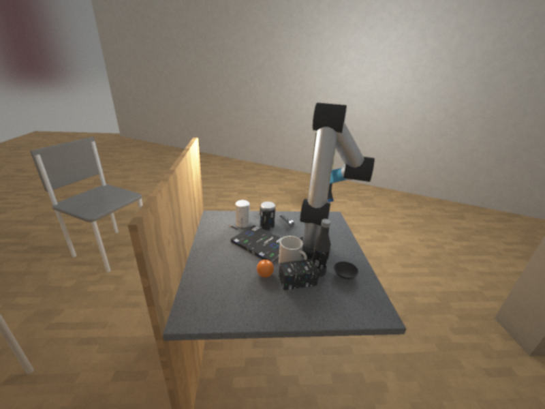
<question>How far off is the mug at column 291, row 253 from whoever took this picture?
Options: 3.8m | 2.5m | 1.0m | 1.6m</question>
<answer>1.0m</answer>
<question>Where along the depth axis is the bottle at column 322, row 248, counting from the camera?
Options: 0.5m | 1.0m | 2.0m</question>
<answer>1.0m</answer>
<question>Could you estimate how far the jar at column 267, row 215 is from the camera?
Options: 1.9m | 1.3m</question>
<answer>1.3m</answer>
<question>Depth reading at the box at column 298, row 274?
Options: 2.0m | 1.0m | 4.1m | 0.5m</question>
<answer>1.0m</answer>
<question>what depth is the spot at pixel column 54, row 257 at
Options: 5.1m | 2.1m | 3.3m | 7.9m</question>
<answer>2.1m</answer>
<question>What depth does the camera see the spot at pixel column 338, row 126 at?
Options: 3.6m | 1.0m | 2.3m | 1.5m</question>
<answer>1.0m</answer>
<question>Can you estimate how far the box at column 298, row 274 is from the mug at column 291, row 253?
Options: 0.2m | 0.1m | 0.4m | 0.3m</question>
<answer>0.1m</answer>
